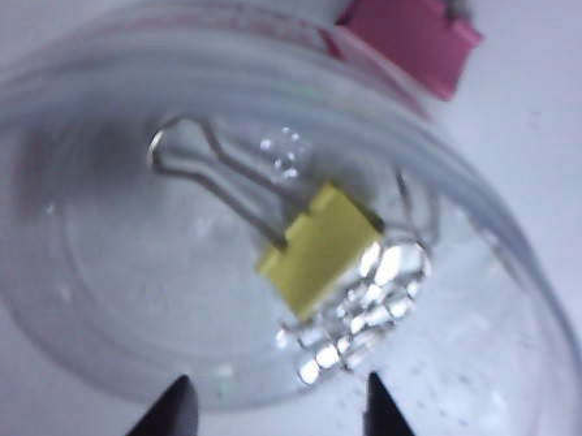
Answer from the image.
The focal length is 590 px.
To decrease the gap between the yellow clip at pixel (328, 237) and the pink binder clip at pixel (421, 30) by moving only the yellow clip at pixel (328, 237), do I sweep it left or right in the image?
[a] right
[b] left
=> a
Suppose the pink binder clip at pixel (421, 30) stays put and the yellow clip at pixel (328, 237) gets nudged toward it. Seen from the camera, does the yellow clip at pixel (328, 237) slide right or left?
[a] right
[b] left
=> a
